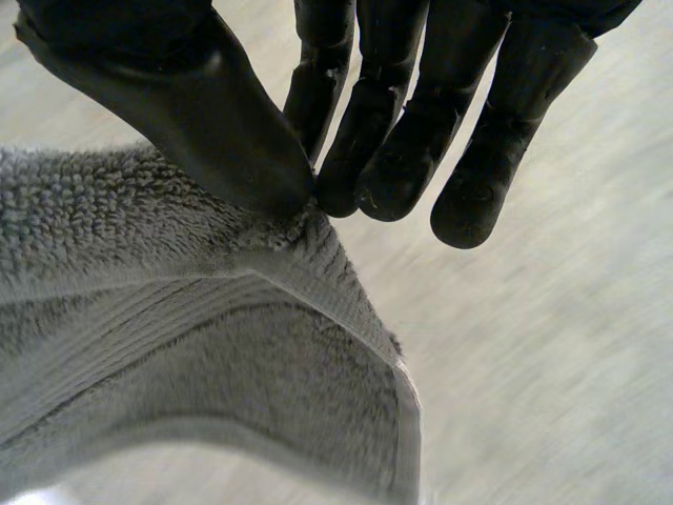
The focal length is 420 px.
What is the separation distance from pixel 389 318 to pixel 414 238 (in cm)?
11.5

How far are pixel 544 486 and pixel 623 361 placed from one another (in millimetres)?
184

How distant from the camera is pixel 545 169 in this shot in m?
0.577

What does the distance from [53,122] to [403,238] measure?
566 millimetres

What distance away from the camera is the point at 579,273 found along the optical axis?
1.791 feet

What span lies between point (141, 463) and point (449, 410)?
15.22 inches

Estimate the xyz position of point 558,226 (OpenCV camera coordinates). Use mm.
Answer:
(308, -30, 560)

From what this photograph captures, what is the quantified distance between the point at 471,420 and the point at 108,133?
2.150 ft

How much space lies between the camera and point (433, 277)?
1.820 ft

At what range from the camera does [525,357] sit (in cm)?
52.4

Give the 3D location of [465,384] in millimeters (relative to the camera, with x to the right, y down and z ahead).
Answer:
(166, 170, 518)

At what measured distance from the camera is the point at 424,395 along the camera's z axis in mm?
517

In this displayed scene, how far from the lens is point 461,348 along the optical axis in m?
0.530

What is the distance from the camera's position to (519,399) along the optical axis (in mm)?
511

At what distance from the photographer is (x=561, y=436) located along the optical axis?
497 mm

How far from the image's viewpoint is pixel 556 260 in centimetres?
55.2

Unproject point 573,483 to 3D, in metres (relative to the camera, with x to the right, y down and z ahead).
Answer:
(0.284, 0.276, 0.483)

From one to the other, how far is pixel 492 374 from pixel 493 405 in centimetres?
3.8
